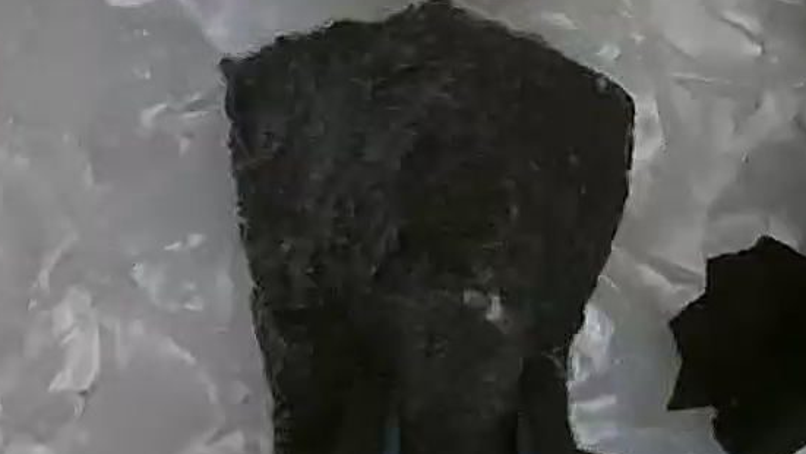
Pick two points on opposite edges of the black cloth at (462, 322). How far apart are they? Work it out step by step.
Real size ≈ 4.1 cm
Edges: (260, 346), (584, 308)
Size in pixels = √((584 − 260)² + (346 − 308)²) = 326 px
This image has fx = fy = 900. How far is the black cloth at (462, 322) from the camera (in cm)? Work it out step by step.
Distance = focal length × real size / size in pixels = 900 × 4.1 / 326 = 11.3 cm
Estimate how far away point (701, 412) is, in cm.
10.8
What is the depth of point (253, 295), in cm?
11.4
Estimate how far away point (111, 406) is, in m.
0.111
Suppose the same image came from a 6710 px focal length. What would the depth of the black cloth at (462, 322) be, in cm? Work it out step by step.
Distance = focal length × real size / size in pixels = 6710 × 4.1 / 326 = 84.4 cm
